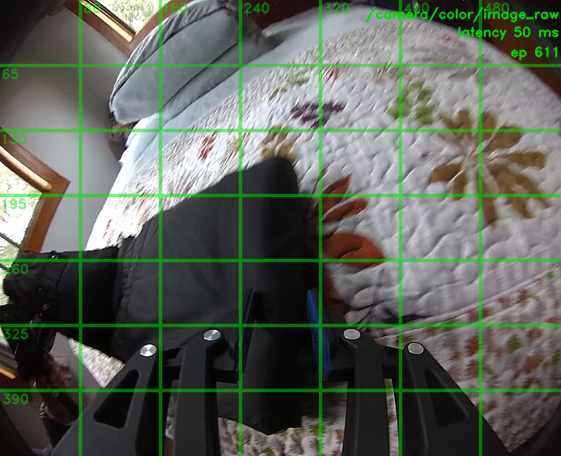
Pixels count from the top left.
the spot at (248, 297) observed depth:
10.8 cm
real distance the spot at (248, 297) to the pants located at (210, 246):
7.6 cm
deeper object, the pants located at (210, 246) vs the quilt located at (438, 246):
the pants
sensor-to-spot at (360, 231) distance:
15.9 cm
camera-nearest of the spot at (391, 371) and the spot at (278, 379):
the spot at (391, 371)
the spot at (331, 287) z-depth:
15.3 cm
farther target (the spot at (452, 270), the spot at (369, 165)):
the spot at (369, 165)
